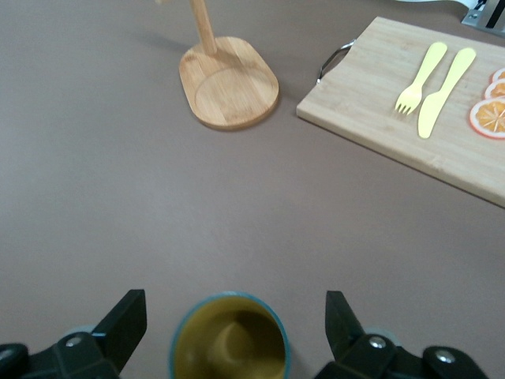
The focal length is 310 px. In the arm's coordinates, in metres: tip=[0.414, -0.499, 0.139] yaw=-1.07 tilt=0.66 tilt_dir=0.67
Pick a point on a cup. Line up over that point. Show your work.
Cup: pixel (232, 337)
Going straight down, the gripper lands at: (264, 340)
Gap right in the image: about -0.031 m
Gap up in the image: about 0.002 m
Image right, in the arm's axes = (cos(yaw), sin(yaw)) = (cos(-1.07), sin(-1.07)) = (0.480, -0.877)
Image up, in the arm's axes = (-sin(yaw), cos(yaw)) = (0.877, 0.480)
Move = gap right * image right + gap up * image up = -0.031 * (0.480, -0.877) + 0.002 * (0.877, 0.480) = (-0.013, 0.028) m
New position = tip + move = (0.414, -0.499) + (-0.013, 0.028) = (0.401, -0.471) m
Length of the move = sqrt((-0.013)^2 + 0.028^2) = 0.031 m
Lined up to begin with (within 0.02 m)? 0.031 >= 0.02, so no
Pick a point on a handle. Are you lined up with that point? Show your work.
Handle: pixel (434, 55)
Going straight down, the gripper lands at: (264, 340)
Gap right in the image: about 0.250 m
Gap up in the image: about 0.349 m
Image right, in the arm's axes = (cos(yaw), sin(yaw)) = (cos(-1.07), sin(-1.07)) = (0.480, -0.877)
Image up, in the arm's axes = (-sin(yaw), cos(yaw)) = (0.877, 0.480)
Move = gap right * image right + gap up * image up = 0.250 * (0.480, -0.877) + 0.349 * (0.877, 0.480) = (0.426, -0.052) m
New position = tip + move = (0.414, -0.499) + (0.426, -0.052) = (0.840, -0.551) m
Length of the move = sqrt(0.426^2 + (-0.052)^2) = 0.429 m
Lined up (within 0.02 m)? 0.429 >= 0.02, so no
